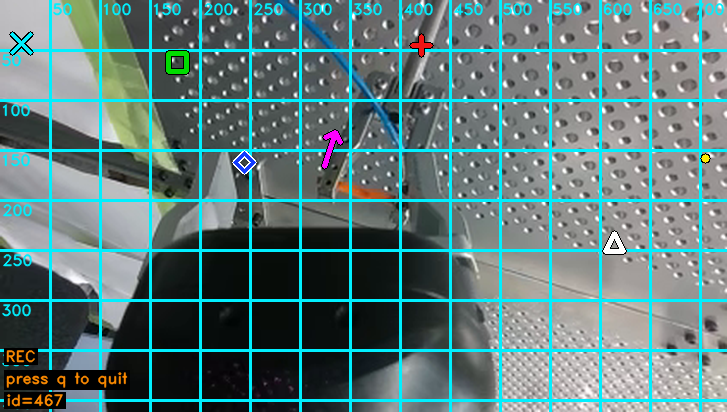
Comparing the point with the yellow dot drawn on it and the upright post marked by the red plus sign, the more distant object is the point with the yellow dot drawn on it.
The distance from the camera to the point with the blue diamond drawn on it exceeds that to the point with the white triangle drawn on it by 6.4 cm.
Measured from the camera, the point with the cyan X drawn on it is 44.1 cm away.
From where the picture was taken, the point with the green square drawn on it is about 39.9 cm away.
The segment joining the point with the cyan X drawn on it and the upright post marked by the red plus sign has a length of 38.7 cm.
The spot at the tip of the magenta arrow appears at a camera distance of 41.0 cm.
